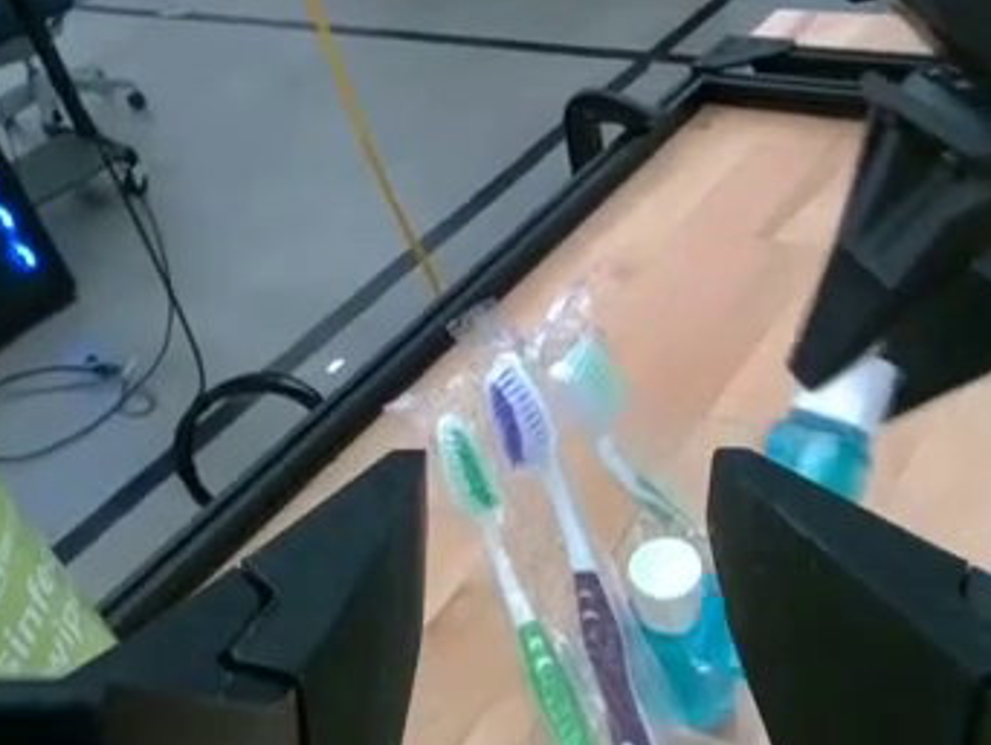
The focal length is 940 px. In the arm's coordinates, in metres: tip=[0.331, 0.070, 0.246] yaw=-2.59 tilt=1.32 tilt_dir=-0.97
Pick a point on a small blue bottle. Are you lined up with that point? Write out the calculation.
Small blue bottle: pixel (812, 442)
Where the gripper would land if it went straight down: below the picture
Error right in the picture ≈ 0.060 m
Error up in the picture ≈ 0.101 m
Picture right, in the arm's axes = (cos(yaw), sin(yaw)) = (cos(-2.59), sin(-2.59)) = (-0.852, -0.524)
Picture up, in the arm's axes = (-sin(yaw), cos(yaw)) = (0.524, -0.852)
Move = error right × picture right + error up × picture up = 0.060 × (-0.852, -0.524) + 0.101 × (0.524, -0.852) = (0.002, -0.117) m
Target = tip + move = (0.331, 0.070) + (0.002, -0.117) = (0.333, -0.047) m
Length of the move = √(0.002² + (-0.117)²) = 0.117 m
Lined up (within 0.02 m)? 0.117 ≥ 0.02, so no
